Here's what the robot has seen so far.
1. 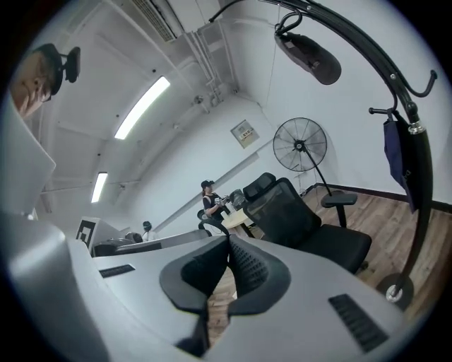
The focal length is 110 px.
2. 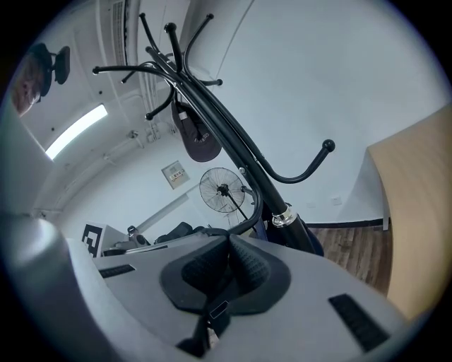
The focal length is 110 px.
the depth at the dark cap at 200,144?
Approximately 1.3 feet.
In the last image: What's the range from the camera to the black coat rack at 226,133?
Approximately 0.6 feet.
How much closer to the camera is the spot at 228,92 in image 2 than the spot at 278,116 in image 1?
2.9 feet.
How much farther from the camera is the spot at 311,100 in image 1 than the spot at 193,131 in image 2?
2.1 feet.
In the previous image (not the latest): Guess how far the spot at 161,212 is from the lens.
Approximately 10.0 feet.
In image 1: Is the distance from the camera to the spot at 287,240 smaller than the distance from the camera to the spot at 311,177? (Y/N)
Y.
